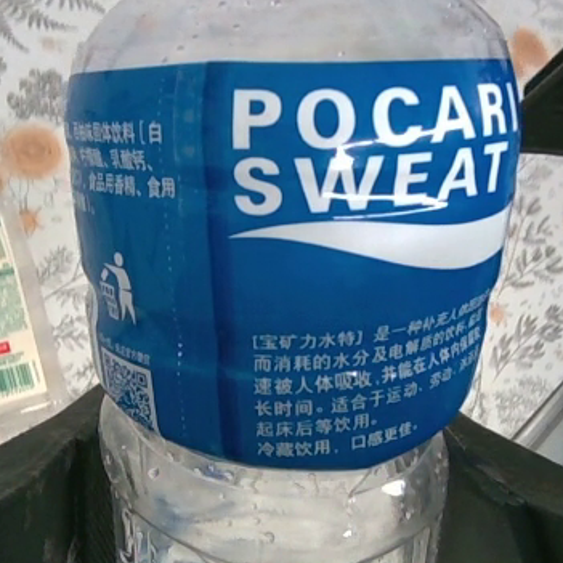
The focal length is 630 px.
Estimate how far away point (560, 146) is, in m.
0.303
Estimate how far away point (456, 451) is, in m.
0.093
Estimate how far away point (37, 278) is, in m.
0.409
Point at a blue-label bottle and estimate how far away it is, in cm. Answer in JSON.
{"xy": [294, 254], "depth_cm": 6.9}
